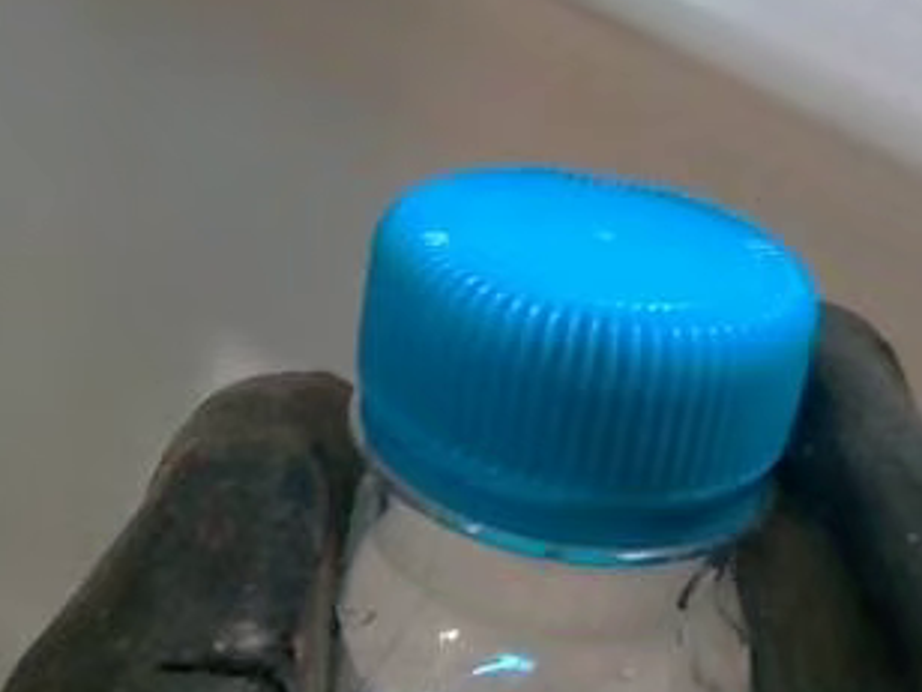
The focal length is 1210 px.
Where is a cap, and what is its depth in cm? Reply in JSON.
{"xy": [591, 351], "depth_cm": 6.8}
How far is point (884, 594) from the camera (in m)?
0.065
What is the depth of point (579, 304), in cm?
6.8
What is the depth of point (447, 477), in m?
0.073
